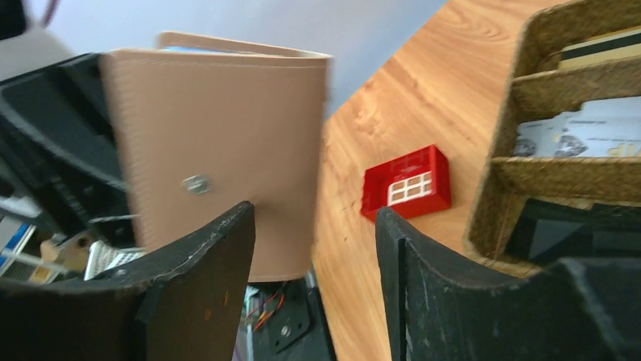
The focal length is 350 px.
A mislabeled point sits on the metal snap stud although it was supposed to mark the red grid-patterned block at <407, 182>. Is the mistake an offset to the right or left?
=> left
In a re-render with exponential distance fog, which would show stronger contrast, the red grid-patterned block at <407, 182> or the metal snap stud?
=> the metal snap stud
Under the rule 'ignore the metal snap stud unless it is the nearer of it and the red grid-patterned block at <407, 182> to the lens', is the metal snap stud ignored?
=> no
If the metal snap stud rolls and bumps the red grid-patterned block at <407, 182>, does the red grid-patterned block at <407, 182> get pushed left or right as the camera sees it?
=> right
